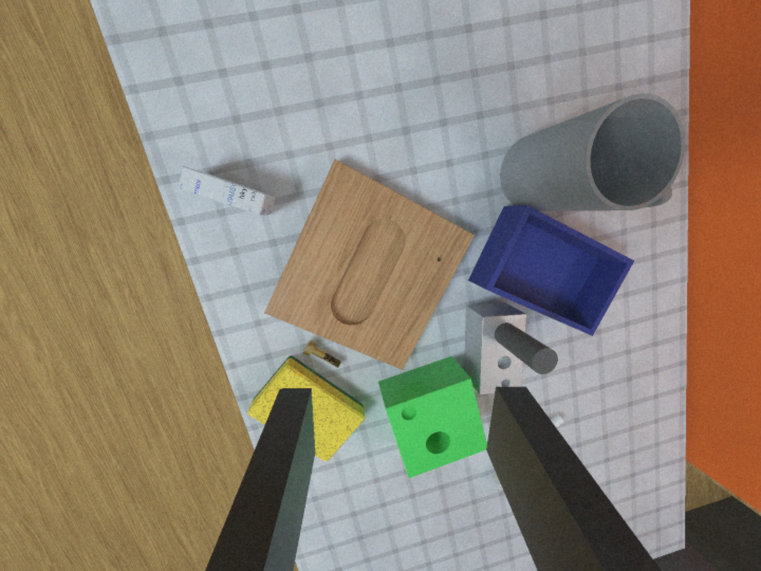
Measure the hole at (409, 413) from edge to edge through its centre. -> 15 mm
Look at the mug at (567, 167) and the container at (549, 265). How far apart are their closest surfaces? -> 5 mm
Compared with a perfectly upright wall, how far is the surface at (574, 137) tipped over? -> 0 degrees
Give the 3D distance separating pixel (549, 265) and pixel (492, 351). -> 113 mm
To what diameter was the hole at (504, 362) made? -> 14 mm
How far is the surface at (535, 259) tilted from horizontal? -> 0 degrees
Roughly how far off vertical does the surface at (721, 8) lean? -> 0 degrees
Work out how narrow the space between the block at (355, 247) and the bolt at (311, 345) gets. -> 12 mm
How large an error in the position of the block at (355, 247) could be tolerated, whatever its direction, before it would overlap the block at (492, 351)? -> 37 mm
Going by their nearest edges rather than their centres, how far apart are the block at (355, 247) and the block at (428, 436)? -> 14 mm
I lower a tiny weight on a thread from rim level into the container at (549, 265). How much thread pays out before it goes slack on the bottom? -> 37 mm
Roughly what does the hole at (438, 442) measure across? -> 25 mm
